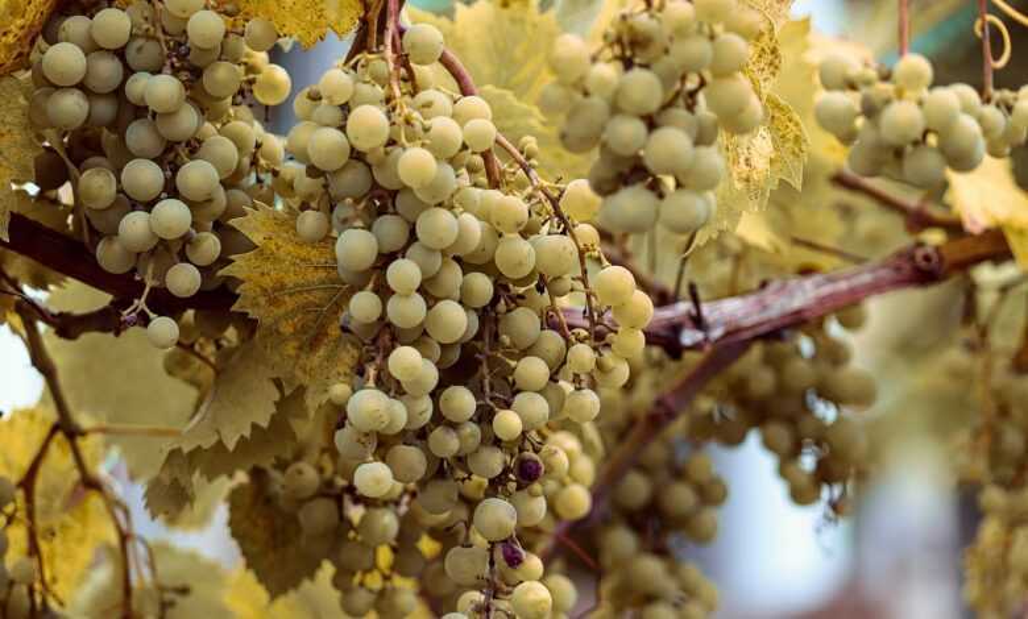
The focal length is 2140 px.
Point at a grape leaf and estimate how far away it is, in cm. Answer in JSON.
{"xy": [295, 302], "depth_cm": 70.2}
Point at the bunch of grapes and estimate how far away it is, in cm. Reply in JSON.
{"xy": [451, 335], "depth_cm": 65.4}
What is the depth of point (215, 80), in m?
0.687
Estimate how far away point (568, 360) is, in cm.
67.9
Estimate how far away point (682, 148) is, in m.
0.609
